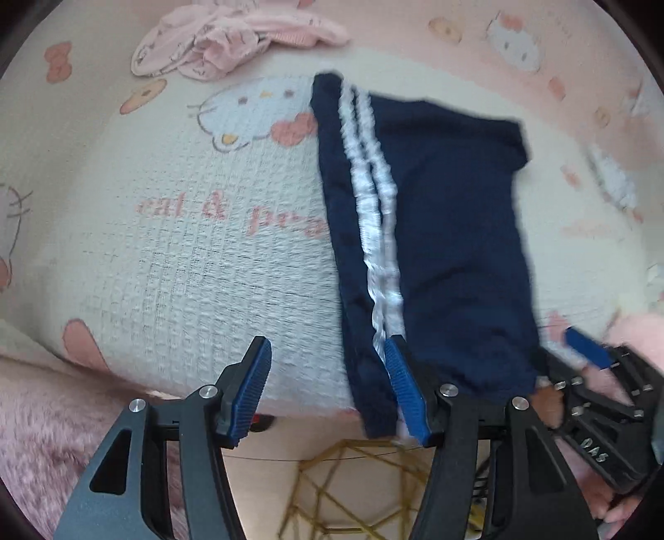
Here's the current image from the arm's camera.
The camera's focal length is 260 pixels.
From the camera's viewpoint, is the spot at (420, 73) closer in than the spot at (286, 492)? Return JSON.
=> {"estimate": true}
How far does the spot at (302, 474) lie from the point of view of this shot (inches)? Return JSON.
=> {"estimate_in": 17.4}
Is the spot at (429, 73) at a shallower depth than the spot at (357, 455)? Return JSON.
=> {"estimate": true}
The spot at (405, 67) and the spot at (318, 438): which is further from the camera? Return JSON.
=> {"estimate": "spot at (318, 438)"}
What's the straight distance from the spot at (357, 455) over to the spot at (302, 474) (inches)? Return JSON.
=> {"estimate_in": 5.2}
